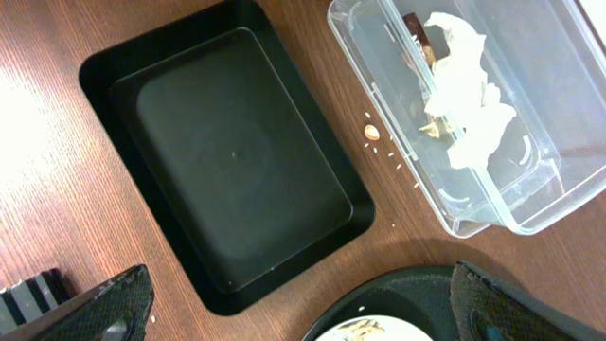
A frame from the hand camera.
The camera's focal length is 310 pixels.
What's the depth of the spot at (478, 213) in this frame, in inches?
13.2in.

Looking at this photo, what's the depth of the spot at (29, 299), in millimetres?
265mm.

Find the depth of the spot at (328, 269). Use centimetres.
33.6cm.

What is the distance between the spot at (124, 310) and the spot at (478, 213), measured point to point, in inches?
13.7in.

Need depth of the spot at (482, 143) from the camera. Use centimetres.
33.4cm.

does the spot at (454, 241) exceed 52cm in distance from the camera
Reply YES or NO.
NO.

